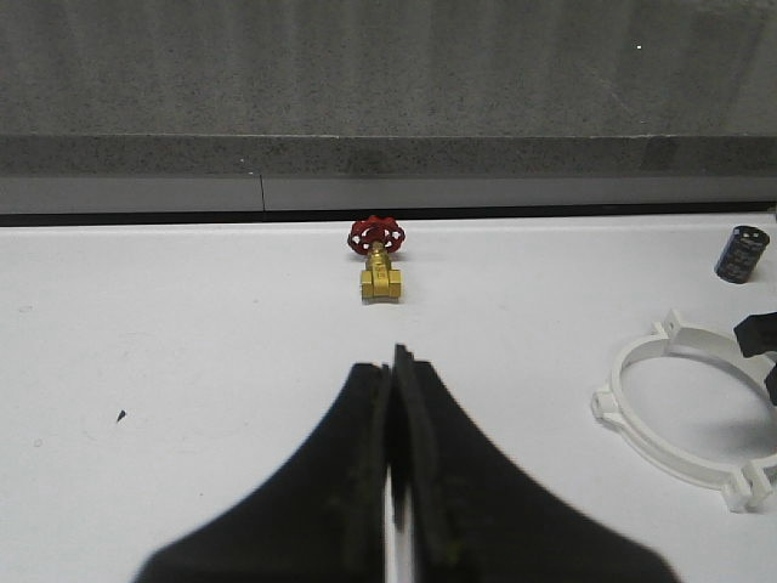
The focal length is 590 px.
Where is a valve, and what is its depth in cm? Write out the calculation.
Position in the image: (376, 237)
Opposite edges: (372, 298), (377, 218)
Span in pixels = √((377 − 372)² + (298 − 218)²) = 80 px
True span ≈ 7.3 cm
Depth = focal length × true span ÷ span in pixels = 590 × 7.3 ÷ 80 = 53.8 cm
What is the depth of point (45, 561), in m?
0.333
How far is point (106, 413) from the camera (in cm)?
41.0
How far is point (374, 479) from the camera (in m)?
0.077
